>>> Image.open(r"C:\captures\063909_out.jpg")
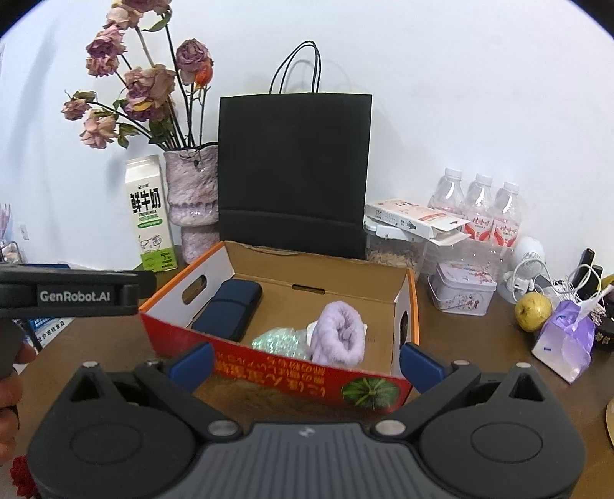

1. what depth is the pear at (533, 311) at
35.6 cm
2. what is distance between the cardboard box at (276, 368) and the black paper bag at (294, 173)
28.8 cm
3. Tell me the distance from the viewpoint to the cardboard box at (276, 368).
27.5 cm
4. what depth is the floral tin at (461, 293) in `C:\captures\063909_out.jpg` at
41.8 cm
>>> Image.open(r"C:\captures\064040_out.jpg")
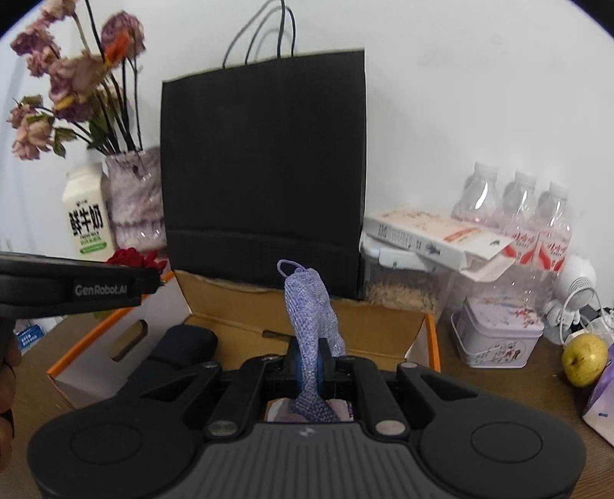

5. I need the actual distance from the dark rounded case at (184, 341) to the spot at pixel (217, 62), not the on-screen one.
39.3 cm
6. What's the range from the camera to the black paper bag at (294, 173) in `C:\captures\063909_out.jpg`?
41.8 cm
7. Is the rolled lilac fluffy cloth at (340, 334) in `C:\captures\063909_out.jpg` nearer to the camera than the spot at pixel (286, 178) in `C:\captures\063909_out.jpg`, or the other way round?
the rolled lilac fluffy cloth at (340, 334) in `C:\captures\063909_out.jpg`
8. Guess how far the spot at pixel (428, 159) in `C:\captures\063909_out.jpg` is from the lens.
45.4 cm
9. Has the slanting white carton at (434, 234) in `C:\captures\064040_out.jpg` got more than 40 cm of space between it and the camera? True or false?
false
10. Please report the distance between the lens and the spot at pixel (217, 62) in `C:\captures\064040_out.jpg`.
32.3 cm
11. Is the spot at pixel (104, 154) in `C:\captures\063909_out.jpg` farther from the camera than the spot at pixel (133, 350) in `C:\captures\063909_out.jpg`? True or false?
true
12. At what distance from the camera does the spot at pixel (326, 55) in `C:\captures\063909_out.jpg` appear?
39.9 cm
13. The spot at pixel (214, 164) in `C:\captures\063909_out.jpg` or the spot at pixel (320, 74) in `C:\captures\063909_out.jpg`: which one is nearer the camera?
the spot at pixel (320, 74) in `C:\captures\063909_out.jpg`
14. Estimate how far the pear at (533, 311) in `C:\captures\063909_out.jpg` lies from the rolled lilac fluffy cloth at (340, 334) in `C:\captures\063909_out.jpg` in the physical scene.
33.8 cm
